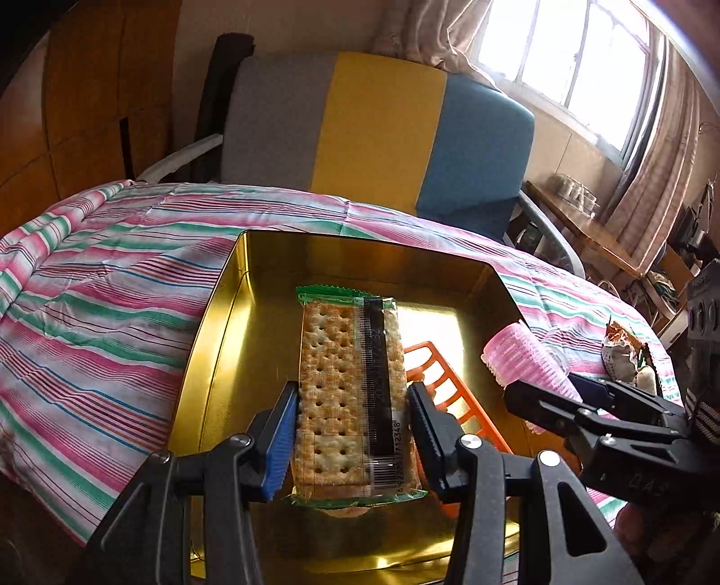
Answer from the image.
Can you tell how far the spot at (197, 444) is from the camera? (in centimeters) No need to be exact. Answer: ~15 centimeters
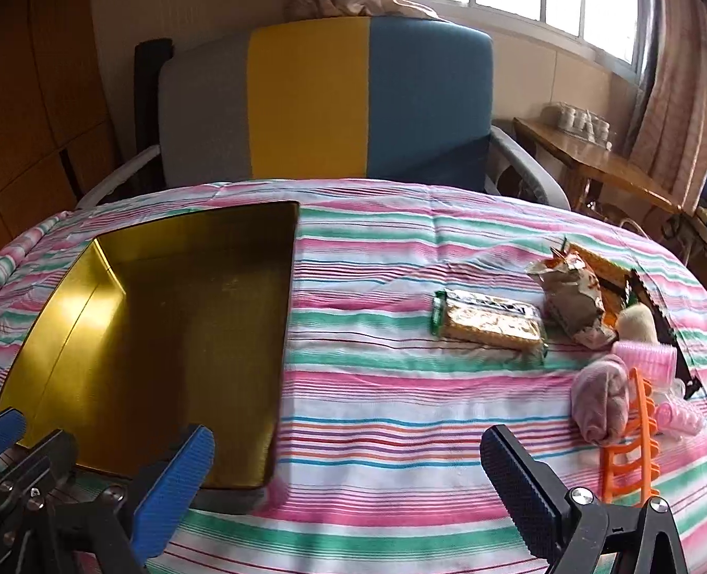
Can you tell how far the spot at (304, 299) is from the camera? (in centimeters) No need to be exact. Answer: ~29 centimeters
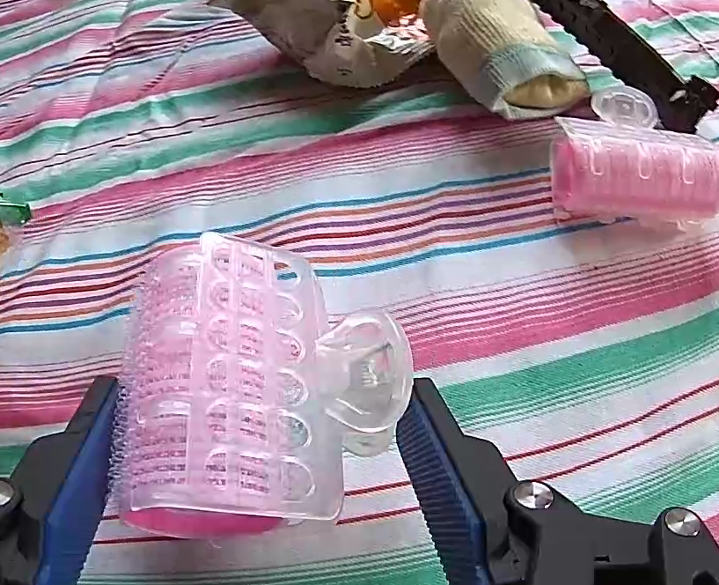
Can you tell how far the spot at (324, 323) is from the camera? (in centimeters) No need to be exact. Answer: ~12 centimeters
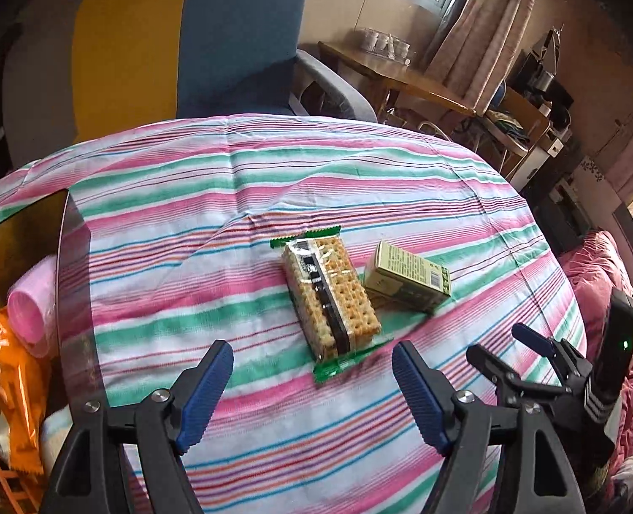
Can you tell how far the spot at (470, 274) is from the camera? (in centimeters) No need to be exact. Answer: ~26 centimeters
